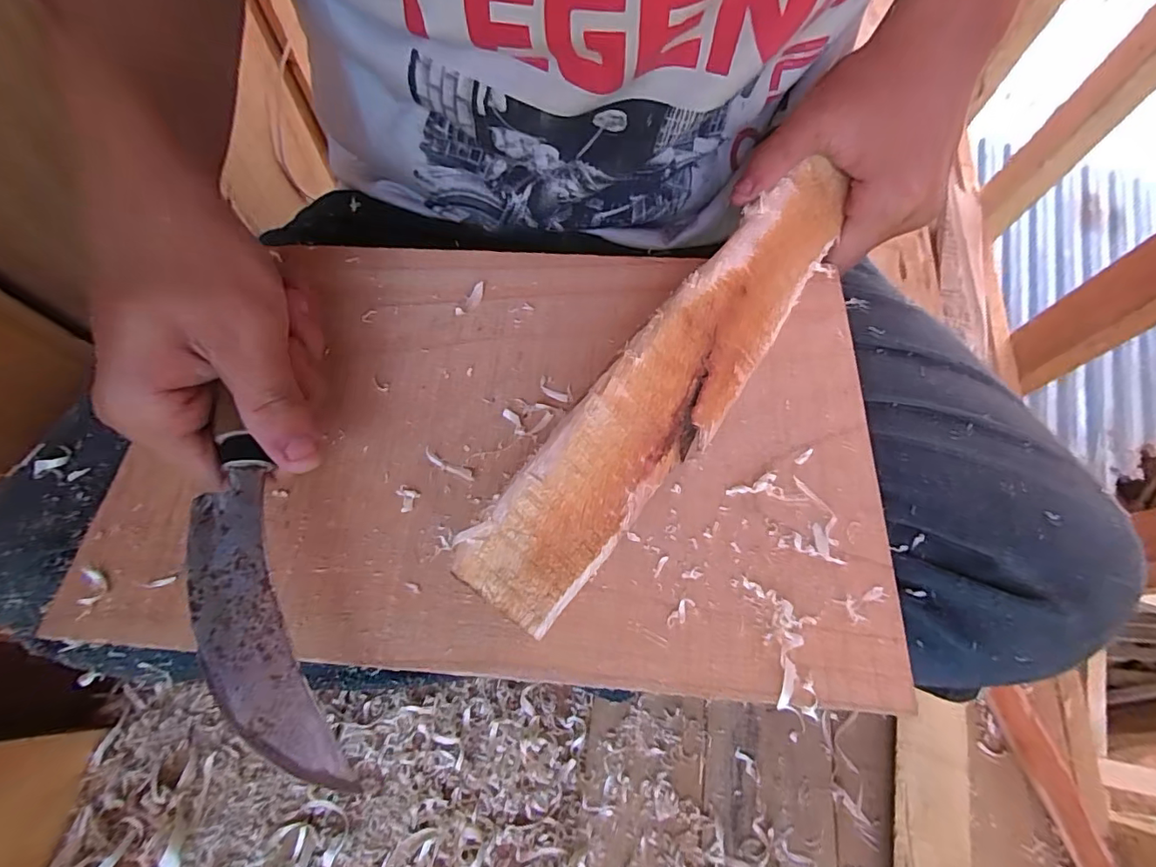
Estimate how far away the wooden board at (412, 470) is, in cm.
22.9
